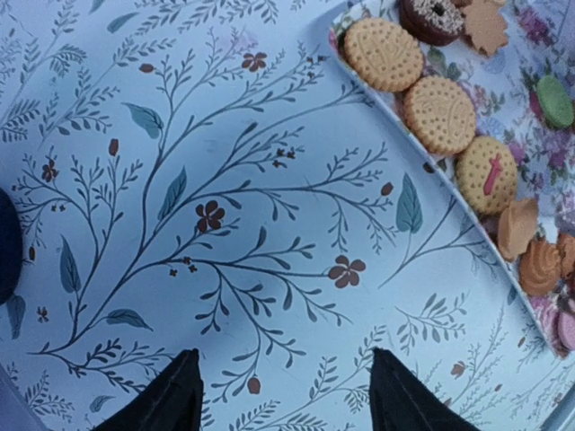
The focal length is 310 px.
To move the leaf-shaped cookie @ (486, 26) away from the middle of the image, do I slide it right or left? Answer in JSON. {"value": "right"}
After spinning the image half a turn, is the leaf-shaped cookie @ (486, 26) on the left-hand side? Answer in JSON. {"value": "yes"}
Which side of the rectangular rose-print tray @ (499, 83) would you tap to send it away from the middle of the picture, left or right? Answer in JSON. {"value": "left"}
